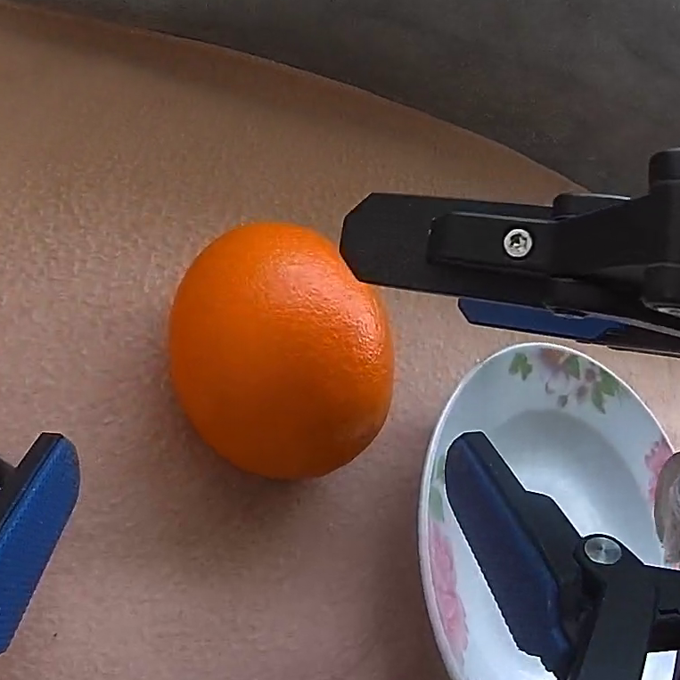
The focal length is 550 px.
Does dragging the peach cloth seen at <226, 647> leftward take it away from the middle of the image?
yes
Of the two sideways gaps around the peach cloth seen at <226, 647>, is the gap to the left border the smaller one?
yes
